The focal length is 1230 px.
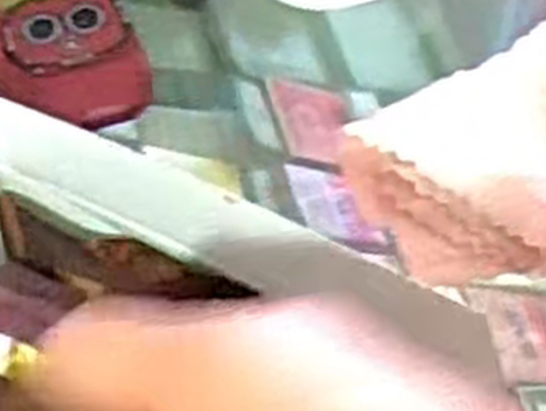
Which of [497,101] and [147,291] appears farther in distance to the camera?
[497,101]

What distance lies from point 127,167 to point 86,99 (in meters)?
0.193

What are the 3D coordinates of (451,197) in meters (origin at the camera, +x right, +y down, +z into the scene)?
(0.078, -0.004, 0.544)

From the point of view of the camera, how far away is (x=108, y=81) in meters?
0.587

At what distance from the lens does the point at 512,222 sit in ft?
1.774

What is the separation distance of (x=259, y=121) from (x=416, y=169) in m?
0.276

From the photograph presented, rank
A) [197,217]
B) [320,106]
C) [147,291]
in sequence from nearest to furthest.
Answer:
[197,217] < [147,291] < [320,106]

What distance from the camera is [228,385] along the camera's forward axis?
258 millimetres

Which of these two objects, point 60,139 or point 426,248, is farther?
point 426,248

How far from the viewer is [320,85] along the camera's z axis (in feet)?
2.941

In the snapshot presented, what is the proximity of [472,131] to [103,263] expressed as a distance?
0.197m

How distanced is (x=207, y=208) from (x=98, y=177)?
1.67 inches

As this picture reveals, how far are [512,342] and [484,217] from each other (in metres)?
0.294

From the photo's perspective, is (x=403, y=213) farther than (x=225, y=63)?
No

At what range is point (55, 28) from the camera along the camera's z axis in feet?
1.966

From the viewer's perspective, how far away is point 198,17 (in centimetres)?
87.5

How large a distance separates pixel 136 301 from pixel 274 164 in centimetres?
36.5

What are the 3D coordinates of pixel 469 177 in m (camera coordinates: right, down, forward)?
(0.086, -0.012, 0.544)

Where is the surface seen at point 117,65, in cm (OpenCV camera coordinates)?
(-7.4, -6.7, 58.8)

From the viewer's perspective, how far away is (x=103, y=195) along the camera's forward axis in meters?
0.416

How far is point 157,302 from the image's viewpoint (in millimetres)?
441

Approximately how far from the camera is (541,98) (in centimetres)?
56.0

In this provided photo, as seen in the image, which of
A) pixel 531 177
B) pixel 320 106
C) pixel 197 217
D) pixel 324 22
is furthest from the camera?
pixel 324 22
